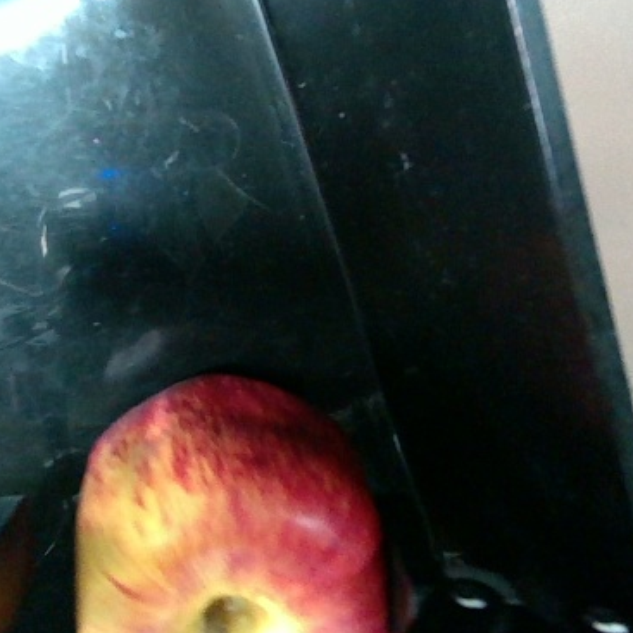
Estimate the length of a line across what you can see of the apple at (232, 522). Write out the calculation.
Physical size ~ 5.7 cm
Edge pixels: (76, 522), (380, 522)
Size in pixels = 380 - 76 = 304 px
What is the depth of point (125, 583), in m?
0.116
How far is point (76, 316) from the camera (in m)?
0.175
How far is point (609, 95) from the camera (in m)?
0.186
